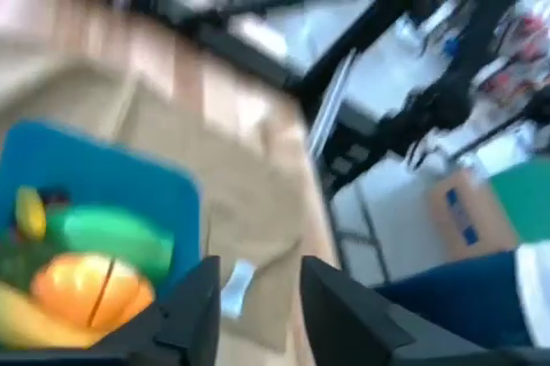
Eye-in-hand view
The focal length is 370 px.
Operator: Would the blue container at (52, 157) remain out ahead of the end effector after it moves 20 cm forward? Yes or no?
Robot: No
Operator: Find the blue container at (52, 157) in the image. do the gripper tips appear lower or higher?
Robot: Lower
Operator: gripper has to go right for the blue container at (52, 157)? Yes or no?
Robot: No
